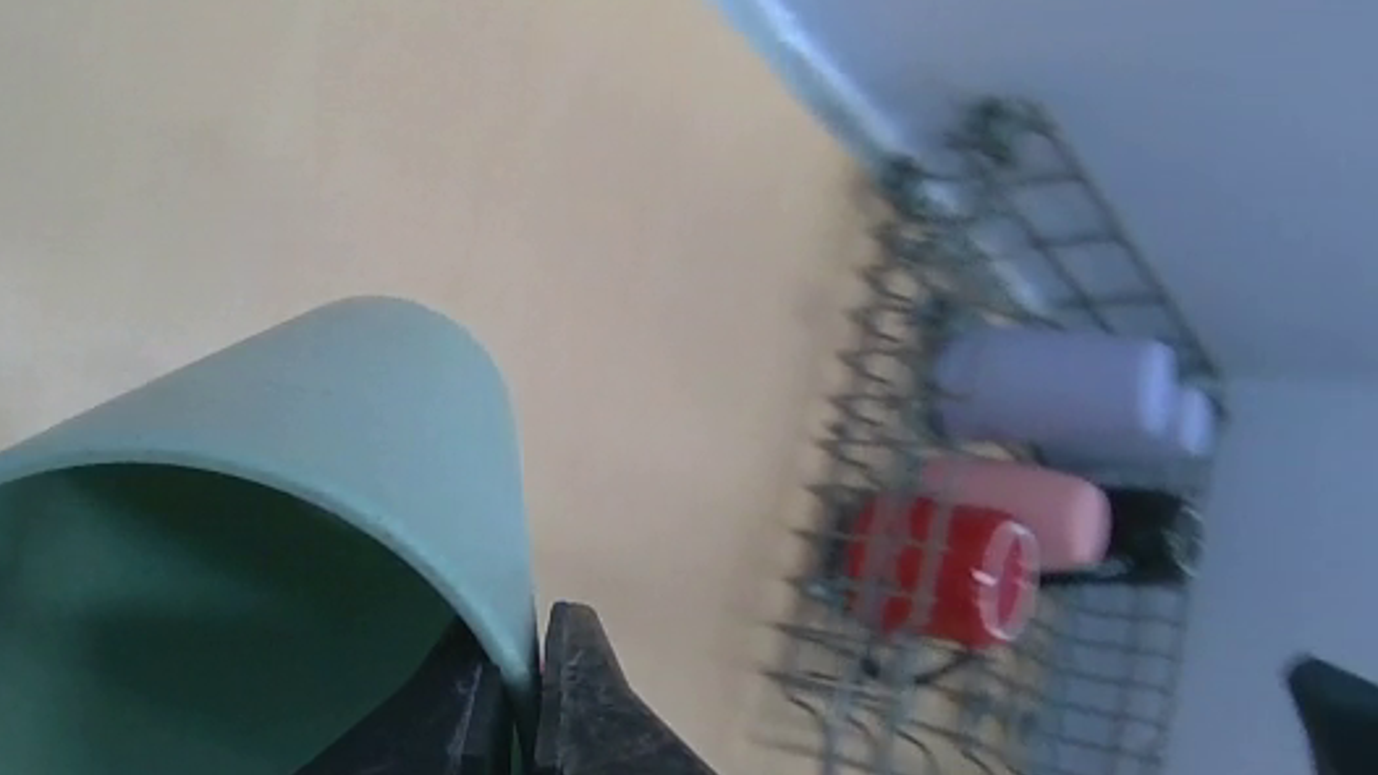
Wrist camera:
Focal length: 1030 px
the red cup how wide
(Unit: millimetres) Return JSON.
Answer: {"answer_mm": 78}
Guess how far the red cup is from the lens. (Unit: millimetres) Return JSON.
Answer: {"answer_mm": 595}
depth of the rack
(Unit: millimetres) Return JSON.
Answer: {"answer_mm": 888}
